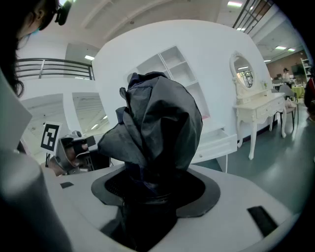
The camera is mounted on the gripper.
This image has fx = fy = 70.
Can you tell how much farther the camera is from the spot at pixel (x=99, y=109) than from the spot at pixel (x=211, y=114)? [centimetres] Roughly is fine.
Answer:
191 centimeters
Is it the case that the spot at pixel (x=202, y=67) lies farther from the camera than the spot at pixel (x=96, y=114)? Return a boolean.
Answer:
false
In terms of depth, which comes first from the camera: the spot at pixel (x=100, y=125) or the spot at pixel (x=119, y=144)?
Answer:
the spot at pixel (x=119, y=144)
What distance separates the spot at pixel (x=207, y=152) from the camera? [centimetres] Roughly is fine.
Answer:
46 centimeters
Measure the straight-line distance from the spot at pixel (x=207, y=152) to the spot at pixel (x=202, y=67). [centimetres] Roughly is fine.
Answer:
125 centimeters
